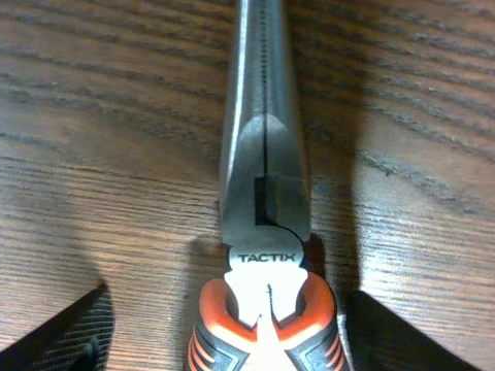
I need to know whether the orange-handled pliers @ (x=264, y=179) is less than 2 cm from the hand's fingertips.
No
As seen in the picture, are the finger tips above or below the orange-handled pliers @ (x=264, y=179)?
Below
